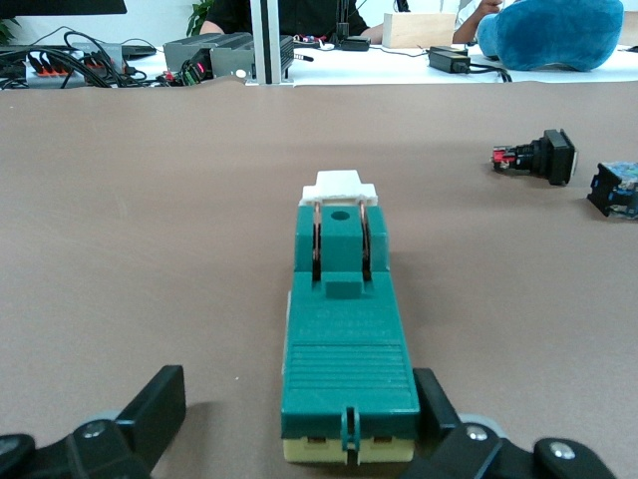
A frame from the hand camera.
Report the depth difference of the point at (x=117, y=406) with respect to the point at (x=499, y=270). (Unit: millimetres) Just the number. -73
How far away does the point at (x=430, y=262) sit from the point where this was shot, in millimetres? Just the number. 230
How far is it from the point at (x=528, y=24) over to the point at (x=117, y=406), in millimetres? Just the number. 915
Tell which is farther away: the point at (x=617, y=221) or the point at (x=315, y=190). point at (x=617, y=221)
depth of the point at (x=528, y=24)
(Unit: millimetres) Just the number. 749
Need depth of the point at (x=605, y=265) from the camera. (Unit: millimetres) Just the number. 227
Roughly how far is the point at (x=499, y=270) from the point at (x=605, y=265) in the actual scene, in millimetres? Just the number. 65
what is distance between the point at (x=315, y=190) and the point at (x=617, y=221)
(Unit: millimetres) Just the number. 224
